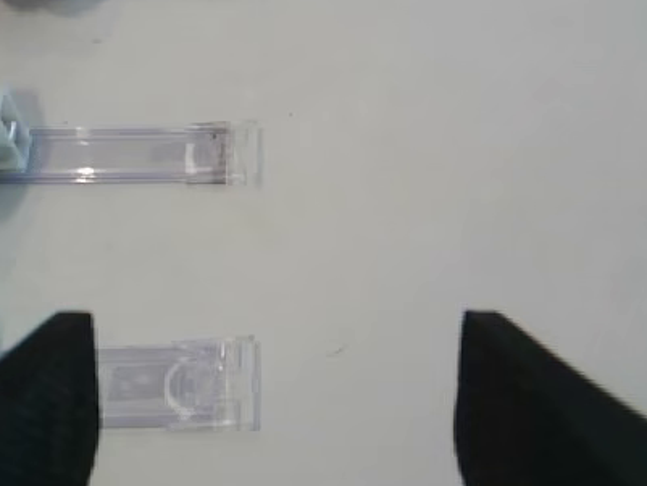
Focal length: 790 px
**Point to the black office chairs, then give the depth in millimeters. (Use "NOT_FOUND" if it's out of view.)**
NOT_FOUND

**depth from camera for the white desk at (484, 79)
(Use "NOT_FOUND" if it's out of view.)**
423 mm

